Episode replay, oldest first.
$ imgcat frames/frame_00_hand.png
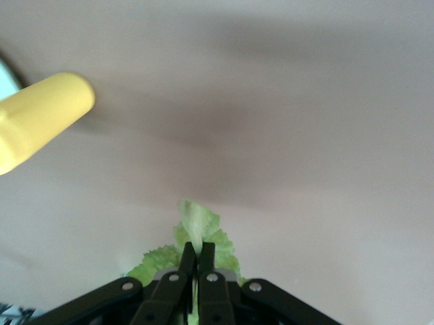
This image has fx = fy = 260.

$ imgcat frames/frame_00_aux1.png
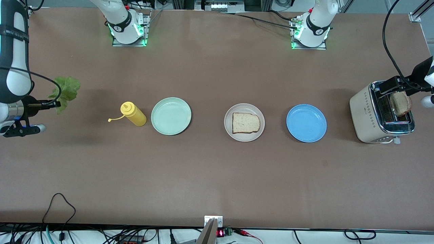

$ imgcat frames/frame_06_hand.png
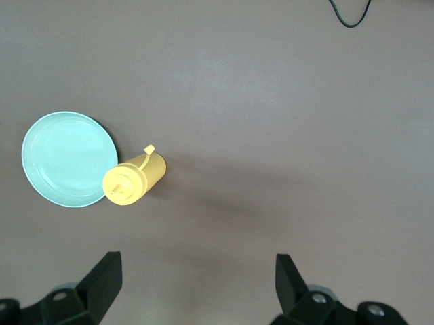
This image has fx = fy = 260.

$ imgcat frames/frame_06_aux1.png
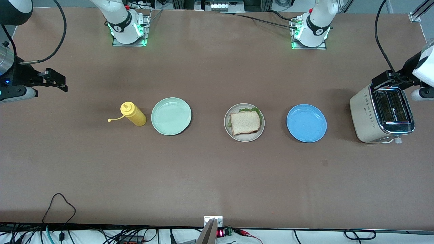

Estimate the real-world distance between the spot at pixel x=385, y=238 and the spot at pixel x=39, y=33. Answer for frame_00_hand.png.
Somewhere around 65.0cm.

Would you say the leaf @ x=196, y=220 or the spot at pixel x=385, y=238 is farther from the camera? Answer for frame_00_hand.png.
The spot at pixel x=385, y=238 is the more distant one.

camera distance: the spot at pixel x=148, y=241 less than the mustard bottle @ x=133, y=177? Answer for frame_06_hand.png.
no

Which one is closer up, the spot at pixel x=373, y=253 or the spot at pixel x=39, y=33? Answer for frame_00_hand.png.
The spot at pixel x=39, y=33, it seems.

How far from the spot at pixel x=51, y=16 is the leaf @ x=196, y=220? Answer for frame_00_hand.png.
I'd say 34.4cm.

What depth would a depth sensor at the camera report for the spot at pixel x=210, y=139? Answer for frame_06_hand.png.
Around 54.2cm.

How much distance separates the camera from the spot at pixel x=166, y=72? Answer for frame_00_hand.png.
I'd estimate 35.5cm.

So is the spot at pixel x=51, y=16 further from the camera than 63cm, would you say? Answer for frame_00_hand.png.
no

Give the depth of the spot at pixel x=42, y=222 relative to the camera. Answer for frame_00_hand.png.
The depth is 55.9cm.

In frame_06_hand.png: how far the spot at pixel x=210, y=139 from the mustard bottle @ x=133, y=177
It's about 20.0cm.

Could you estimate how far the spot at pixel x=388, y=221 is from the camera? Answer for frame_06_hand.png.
56.6cm from the camera.

